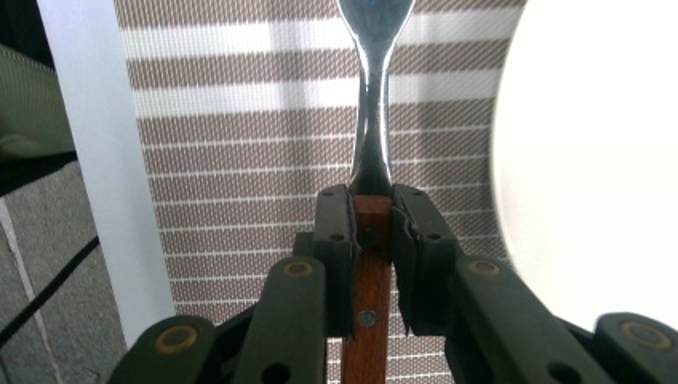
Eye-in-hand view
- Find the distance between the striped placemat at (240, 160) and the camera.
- 0.150m, roughly.
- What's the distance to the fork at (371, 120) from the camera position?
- Roughly 0.088m from the viewpoint.
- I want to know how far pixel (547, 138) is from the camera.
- Its depth is about 0.126m.
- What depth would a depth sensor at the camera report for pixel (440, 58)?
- I'd say 0.141m.
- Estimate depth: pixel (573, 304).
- Around 0.154m.
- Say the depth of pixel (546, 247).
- 0.137m from the camera.
